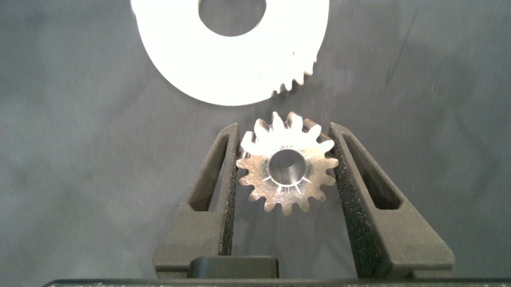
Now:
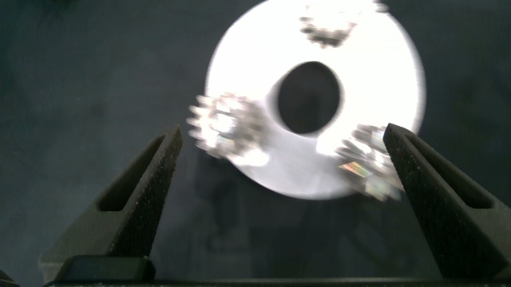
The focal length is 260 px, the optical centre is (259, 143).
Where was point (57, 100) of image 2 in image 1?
out of view
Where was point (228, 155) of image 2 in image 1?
moved
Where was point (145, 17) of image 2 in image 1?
out of view
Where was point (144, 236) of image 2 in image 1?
on the gripper
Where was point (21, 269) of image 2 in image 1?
out of view
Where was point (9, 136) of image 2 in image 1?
out of view
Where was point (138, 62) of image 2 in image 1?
out of view
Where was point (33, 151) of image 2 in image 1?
out of view
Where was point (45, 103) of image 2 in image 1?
out of view
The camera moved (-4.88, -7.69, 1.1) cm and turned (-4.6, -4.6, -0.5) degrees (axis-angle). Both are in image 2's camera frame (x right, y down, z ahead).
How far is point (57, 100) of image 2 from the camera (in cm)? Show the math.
In image 1: out of view, so can't triangulate
Estimated depth ≈ 20.1 cm
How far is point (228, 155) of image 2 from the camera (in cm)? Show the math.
In image 1: it moved, so can't triangulate
Estimated depth ≈ 16.4 cm
